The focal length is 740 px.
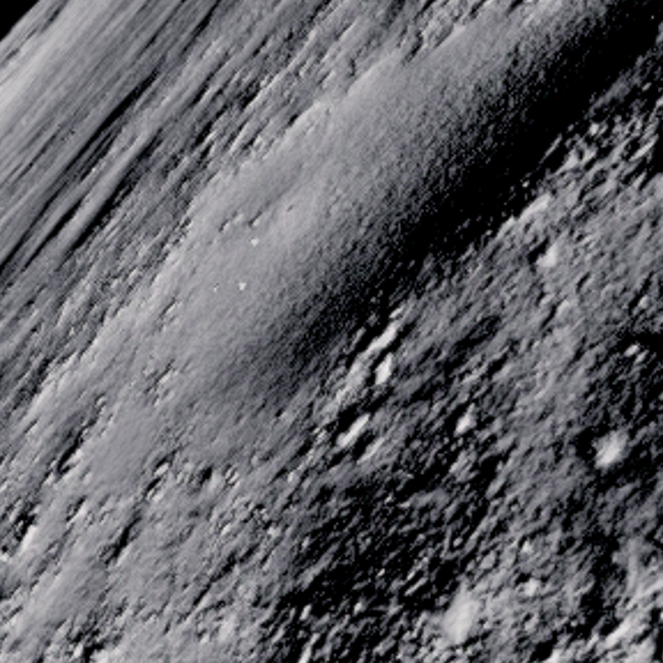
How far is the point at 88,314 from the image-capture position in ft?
9.97

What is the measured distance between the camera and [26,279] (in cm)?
469

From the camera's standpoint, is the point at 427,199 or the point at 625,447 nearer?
the point at 625,447

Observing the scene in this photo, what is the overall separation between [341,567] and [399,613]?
158mm

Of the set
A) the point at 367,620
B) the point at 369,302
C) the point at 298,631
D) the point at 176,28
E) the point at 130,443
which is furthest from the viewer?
the point at 176,28

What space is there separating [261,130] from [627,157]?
1792 mm

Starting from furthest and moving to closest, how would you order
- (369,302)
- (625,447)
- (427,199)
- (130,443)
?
1. (130,443)
2. (427,199)
3. (369,302)
4. (625,447)

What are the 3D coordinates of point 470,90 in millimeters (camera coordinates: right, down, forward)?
(308, -534, 1907)

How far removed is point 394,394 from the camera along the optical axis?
4.44 ft

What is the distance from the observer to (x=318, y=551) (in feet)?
3.97

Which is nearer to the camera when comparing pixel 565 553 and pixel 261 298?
pixel 565 553

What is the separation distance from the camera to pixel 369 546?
1.14 metres

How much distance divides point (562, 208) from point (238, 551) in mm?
840

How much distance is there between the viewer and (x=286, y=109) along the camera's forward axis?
286 centimetres

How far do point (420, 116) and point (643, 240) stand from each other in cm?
93

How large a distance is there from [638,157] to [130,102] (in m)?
5.78

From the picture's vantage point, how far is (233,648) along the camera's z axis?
3.89 feet

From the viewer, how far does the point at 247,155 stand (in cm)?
282

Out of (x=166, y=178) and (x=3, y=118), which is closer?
(x=166, y=178)

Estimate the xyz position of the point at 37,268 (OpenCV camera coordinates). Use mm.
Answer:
(-1871, -384, 4654)

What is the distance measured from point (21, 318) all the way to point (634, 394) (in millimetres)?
3600

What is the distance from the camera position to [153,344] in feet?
7.63

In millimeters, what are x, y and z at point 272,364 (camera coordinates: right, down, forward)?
(-142, 85, 1723)
